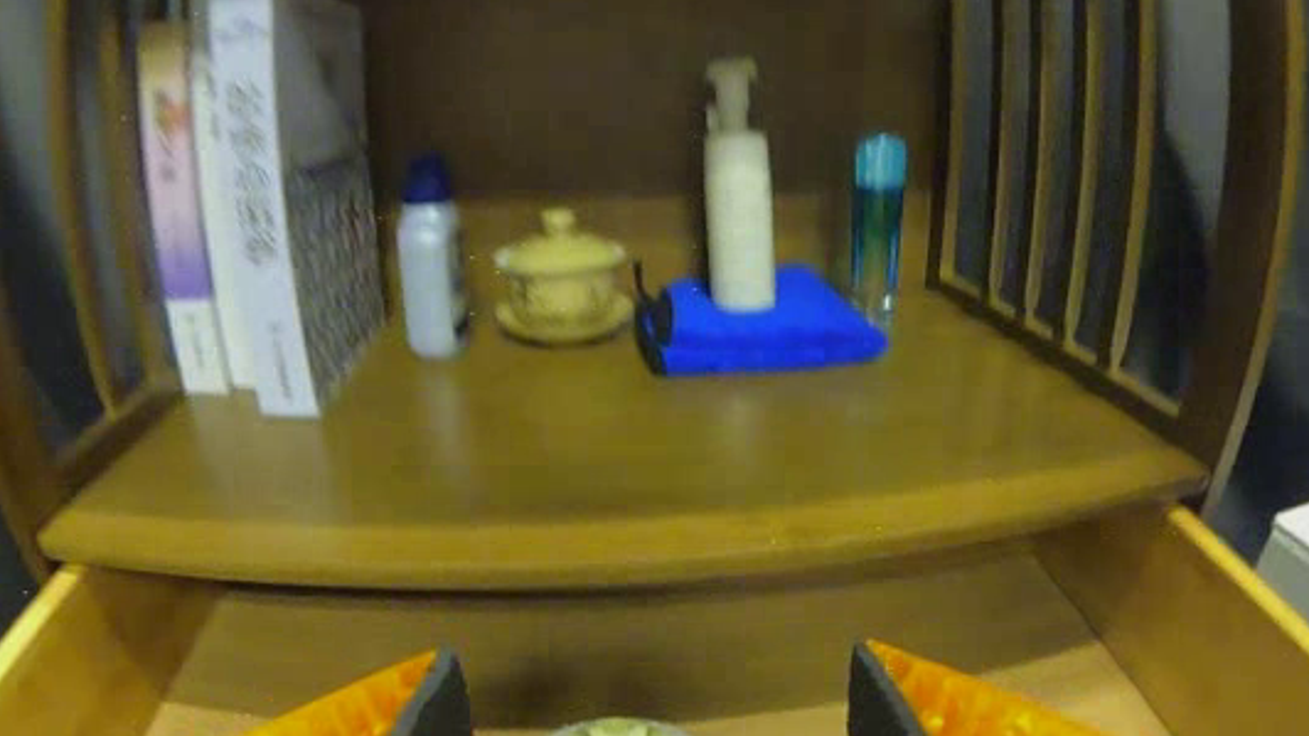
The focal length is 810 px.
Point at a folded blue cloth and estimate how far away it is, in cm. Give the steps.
Pixel: (766, 328)
Endpoints: (641, 336), (853, 309)
Size in the image = √((853 − 641)² + (336 − 309)²) = 214 px
True size ≈ 13.0 cm
Depth = focal length × true size ÷ size in the image = 810 × 13.0 ÷ 214 = 49.2 cm
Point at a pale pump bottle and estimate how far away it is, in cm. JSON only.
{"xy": [739, 190], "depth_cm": 49.1}
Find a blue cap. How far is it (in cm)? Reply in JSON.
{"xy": [429, 180], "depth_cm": 43.5}
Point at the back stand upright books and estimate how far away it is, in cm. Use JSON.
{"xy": [271, 190], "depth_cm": 34.3}
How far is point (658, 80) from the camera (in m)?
0.537
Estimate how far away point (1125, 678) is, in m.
0.307
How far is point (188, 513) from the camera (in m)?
0.295
